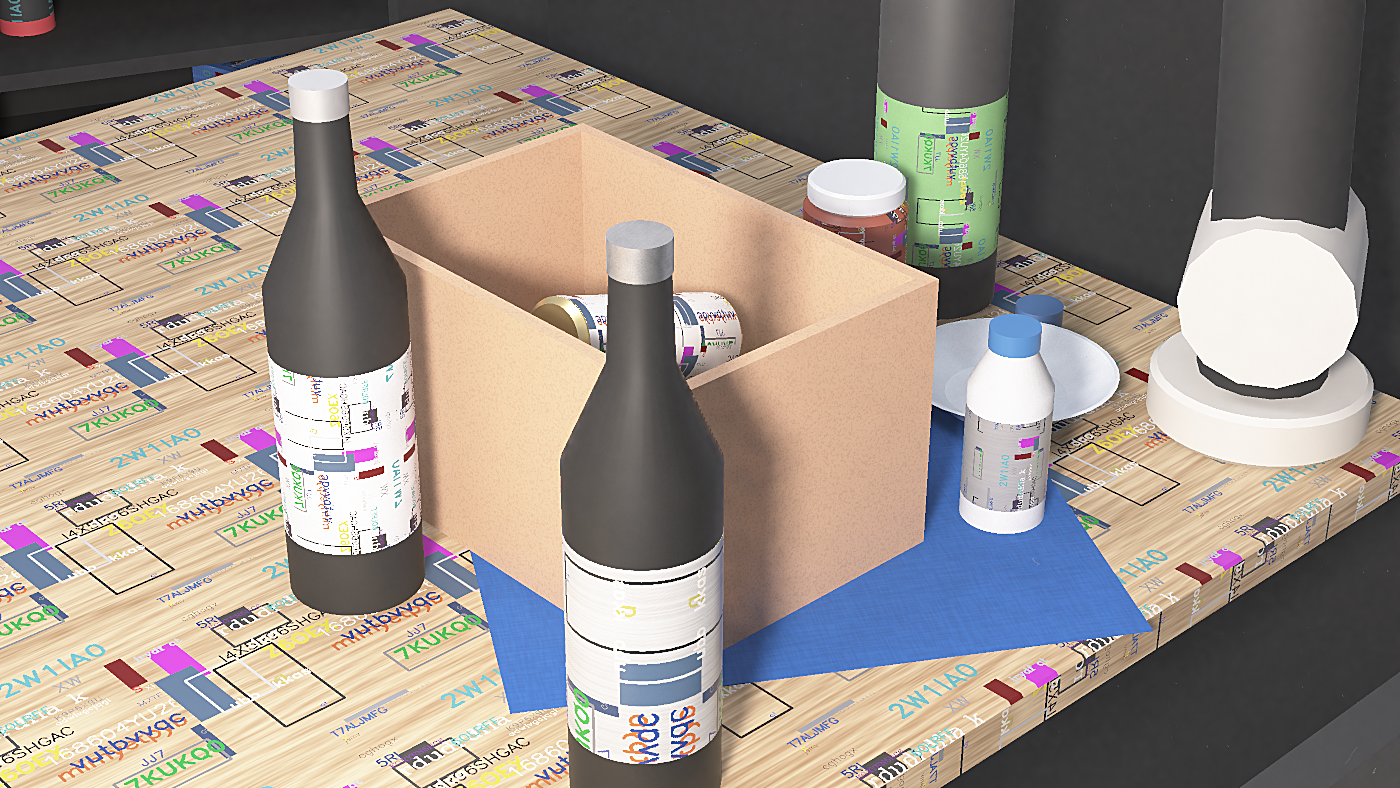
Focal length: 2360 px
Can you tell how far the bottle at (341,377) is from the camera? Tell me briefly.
Maybe 4.0 feet.
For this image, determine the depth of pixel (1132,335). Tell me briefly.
Estimated at 5.2 feet.
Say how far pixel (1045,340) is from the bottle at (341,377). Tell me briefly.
The distance is about 1.7 feet.
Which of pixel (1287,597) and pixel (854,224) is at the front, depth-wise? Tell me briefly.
I'd say pixel (854,224).
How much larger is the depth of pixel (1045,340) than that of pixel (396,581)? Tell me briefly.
0.8 feet, approximately.
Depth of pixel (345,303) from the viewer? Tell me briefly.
I'd estimate 4.0 feet.
